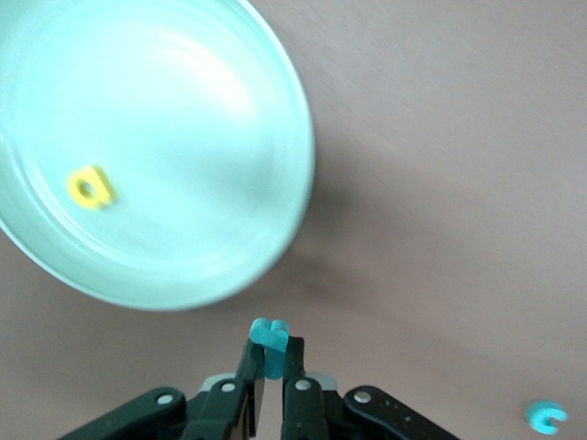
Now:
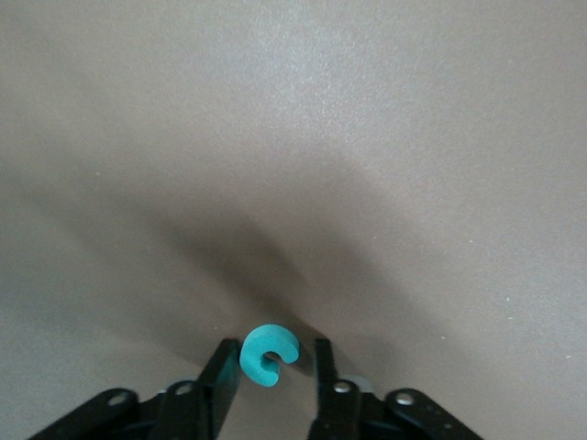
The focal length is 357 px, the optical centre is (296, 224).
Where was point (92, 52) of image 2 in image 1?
[424, 302]
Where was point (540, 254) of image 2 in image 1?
out of view
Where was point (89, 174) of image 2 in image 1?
[430, 355]
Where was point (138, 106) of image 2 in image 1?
[452, 318]
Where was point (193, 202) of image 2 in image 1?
[488, 353]
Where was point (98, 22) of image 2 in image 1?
[426, 288]
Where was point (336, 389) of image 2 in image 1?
on the gripper
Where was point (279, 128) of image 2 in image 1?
[532, 308]
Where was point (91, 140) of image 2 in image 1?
[429, 340]
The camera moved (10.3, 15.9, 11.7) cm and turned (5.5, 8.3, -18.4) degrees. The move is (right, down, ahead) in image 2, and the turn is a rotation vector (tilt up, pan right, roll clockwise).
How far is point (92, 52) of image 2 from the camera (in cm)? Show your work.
In image 1: (424, 302)
Lens distortion: small
Corrected for the turn = (424, 302) rotated by (-5.5, -8.3, 18.4) degrees = (336, 363)
Disparity in y = 363 − 52 = 311 px
Pixels from centre = 363 − 224 = 139 px
Depth = (focal length × move down − pixels from centre × move ahead) / disparity = (357 × 15.9 − 139 × 11.7) / 311 = (5676.3 − 1626.3) / 311 = 4050 / 311 = 13.0 cm
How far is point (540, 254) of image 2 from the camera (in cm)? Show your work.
In image 1: out of view, so can't triangulate
Estimated depth ≈ 14.5 cm
